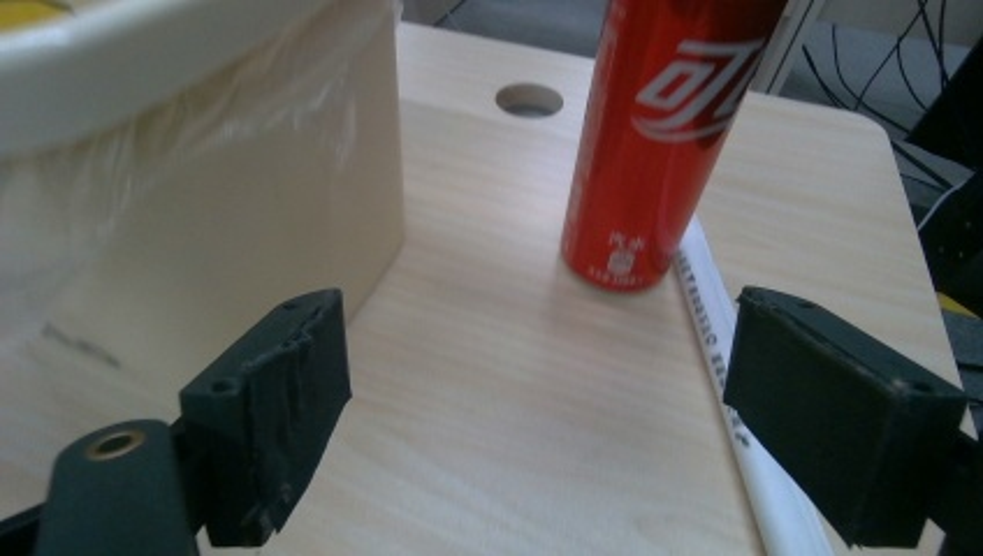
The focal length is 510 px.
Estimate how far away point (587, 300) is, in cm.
24.8
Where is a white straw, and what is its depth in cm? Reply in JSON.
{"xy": [796, 522], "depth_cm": 17.3}
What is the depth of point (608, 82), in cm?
18.0
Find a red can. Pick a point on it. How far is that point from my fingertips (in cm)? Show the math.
Where the fingertips would meet: pixel (530, 307), depth ~ 11.2 cm
Red can: pixel (680, 52), depth ~ 15.8 cm
Ahead = object depth - fingertip depth = 15.8 - 11.2 = 4.6 cm
Right of the fingertips ~ 5.1 cm
Down from the fingertips ~ -7.8 cm
Straight-line distance = sqrt(ahead**2 + right**2 + down**2) = sqrt(4.6**2 + 5.1**2 + (-7.8)**2) = 10.4 cm
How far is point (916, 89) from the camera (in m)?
1.643
